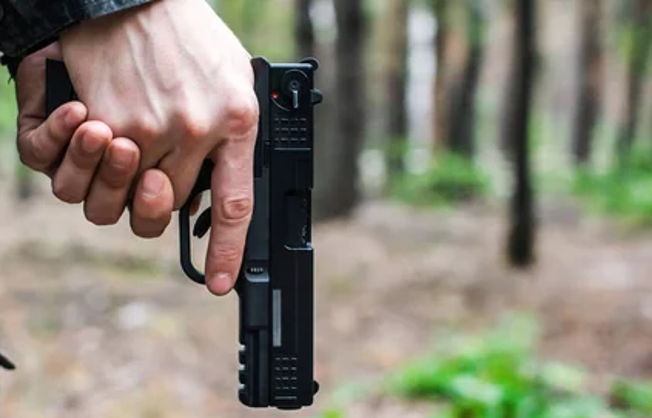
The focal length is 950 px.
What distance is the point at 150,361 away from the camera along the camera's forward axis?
18.0 feet

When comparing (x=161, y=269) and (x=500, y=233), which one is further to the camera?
(x=500, y=233)

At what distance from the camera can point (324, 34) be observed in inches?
828

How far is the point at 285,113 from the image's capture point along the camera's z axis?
1.40 metres

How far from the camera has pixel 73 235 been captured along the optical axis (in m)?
10.8

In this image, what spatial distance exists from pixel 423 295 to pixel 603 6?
14.8 meters

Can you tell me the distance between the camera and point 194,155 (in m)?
1.20

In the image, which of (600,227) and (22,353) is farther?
(600,227)

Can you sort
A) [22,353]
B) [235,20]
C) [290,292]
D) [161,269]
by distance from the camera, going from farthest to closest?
[235,20]
[161,269]
[22,353]
[290,292]

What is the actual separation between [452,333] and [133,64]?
19.6 ft

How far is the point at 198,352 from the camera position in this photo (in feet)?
19.4

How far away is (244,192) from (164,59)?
220mm

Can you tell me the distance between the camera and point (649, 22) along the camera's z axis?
18.2 meters

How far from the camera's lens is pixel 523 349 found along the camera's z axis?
4.85m

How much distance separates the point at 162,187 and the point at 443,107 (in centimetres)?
2031

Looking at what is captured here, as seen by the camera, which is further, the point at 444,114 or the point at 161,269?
the point at 444,114

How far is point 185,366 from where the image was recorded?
18.2ft

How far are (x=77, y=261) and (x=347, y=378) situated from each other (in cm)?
376

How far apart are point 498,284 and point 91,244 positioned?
418cm

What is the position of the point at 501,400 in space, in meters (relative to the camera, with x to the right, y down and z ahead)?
(0.63, 0.68, 3.42)

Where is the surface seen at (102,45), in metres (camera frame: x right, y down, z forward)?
(-0.27, -0.20, 1.17)

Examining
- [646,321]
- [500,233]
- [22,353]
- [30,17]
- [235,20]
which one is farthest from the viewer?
[235,20]

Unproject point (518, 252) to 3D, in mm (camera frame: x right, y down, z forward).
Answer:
(1816, 408, 9072)
